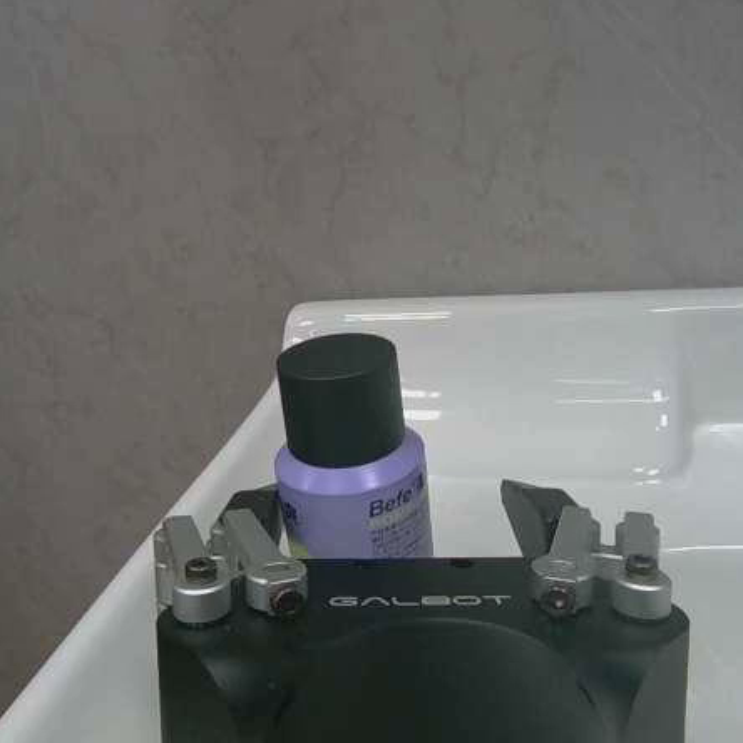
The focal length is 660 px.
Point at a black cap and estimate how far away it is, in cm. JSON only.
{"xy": [340, 395], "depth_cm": 16.9}
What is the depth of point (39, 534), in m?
0.555
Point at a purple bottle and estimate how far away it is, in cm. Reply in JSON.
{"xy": [352, 476], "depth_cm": 17.4}
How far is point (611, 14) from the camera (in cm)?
31.3
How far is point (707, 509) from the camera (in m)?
0.293
